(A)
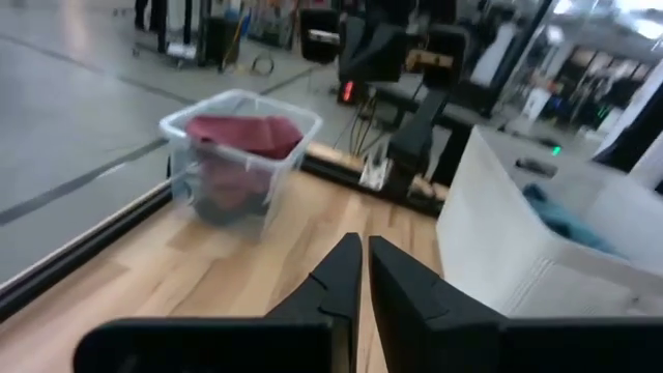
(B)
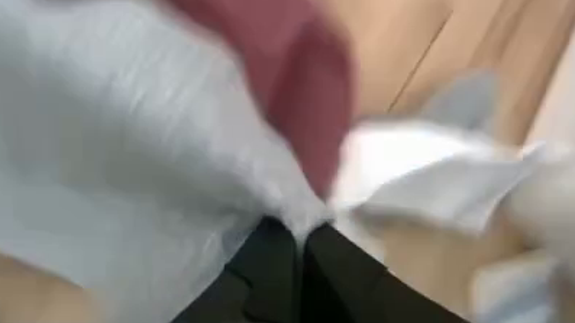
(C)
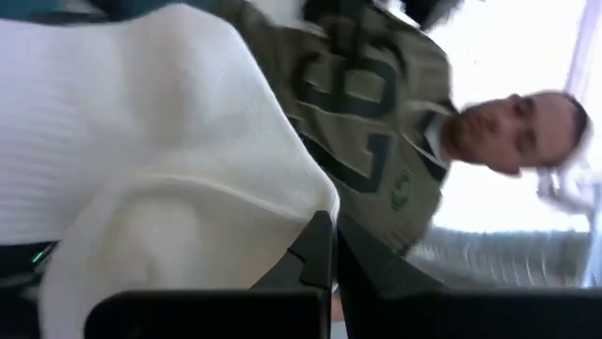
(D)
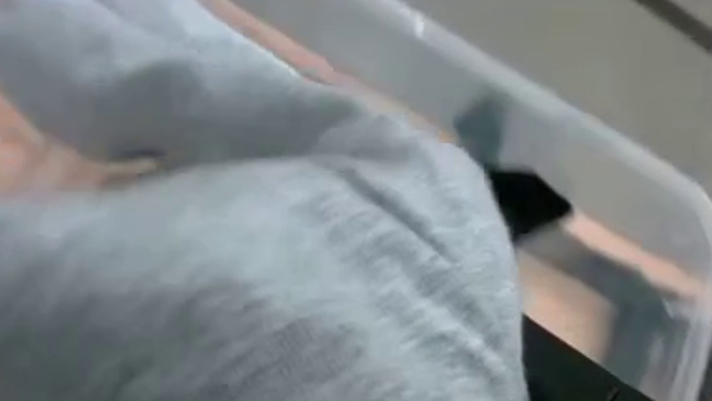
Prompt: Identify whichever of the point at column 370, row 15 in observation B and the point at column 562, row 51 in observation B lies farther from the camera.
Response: point at column 562, row 51 in observation B

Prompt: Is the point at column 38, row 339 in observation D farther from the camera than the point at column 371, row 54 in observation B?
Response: no

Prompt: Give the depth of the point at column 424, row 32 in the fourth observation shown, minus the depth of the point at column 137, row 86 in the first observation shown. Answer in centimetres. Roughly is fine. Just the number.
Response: -289

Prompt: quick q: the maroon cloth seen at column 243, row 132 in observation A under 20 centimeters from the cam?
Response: no

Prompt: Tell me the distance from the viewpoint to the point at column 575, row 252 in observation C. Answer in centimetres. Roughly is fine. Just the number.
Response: 148

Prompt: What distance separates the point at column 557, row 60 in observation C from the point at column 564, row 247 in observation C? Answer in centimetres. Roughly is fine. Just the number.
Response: 92

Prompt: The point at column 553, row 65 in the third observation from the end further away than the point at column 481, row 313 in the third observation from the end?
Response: yes

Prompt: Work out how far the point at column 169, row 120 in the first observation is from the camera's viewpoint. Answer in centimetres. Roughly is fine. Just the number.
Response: 45

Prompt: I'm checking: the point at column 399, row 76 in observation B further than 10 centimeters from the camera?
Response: yes

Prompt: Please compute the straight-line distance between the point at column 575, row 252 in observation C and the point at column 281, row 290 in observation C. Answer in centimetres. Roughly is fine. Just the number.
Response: 200

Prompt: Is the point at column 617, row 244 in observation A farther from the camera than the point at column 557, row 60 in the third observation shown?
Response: no

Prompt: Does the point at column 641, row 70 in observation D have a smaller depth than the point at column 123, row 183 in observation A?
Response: yes

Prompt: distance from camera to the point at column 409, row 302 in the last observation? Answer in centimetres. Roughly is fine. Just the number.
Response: 8

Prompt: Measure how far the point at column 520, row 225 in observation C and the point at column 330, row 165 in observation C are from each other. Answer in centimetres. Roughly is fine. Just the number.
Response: 149

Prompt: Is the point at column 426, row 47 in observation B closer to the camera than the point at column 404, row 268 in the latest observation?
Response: no

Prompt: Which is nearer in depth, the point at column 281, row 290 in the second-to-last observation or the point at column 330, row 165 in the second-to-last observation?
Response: point at column 281, row 290 in the second-to-last observation

